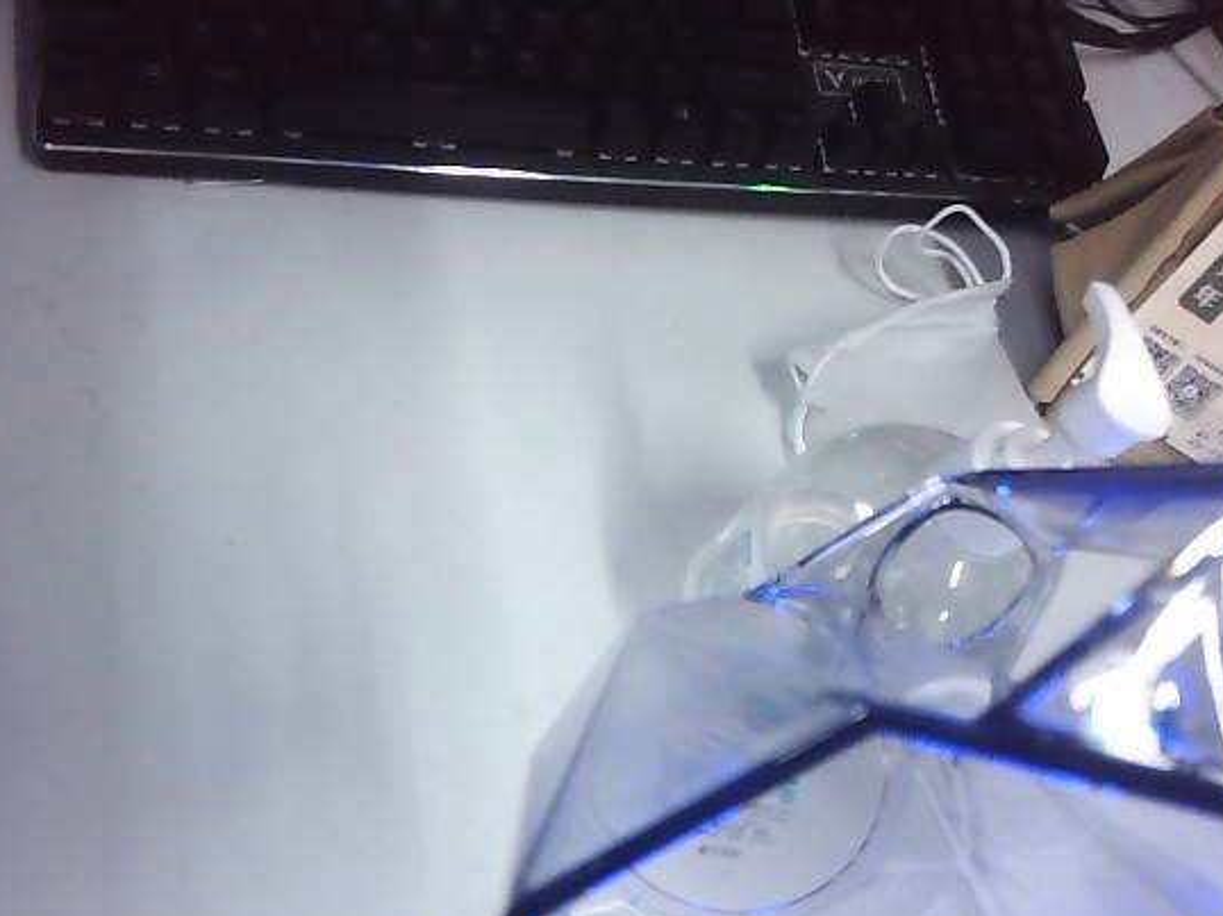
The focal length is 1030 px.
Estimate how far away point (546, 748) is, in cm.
33.0
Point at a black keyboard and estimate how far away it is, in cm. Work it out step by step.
Pixel: (742, 103)
Opposite edges: (30, 106), (1085, 106)
Span in pixels = 1085 - 30 = 1055 px
Physical span ~ 43.2 cm
Distance = focal length * physical span / span in pixels = 1030 * 43.2 / 1055 = 42.2 cm
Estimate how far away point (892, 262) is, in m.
0.455
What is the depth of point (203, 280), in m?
0.359
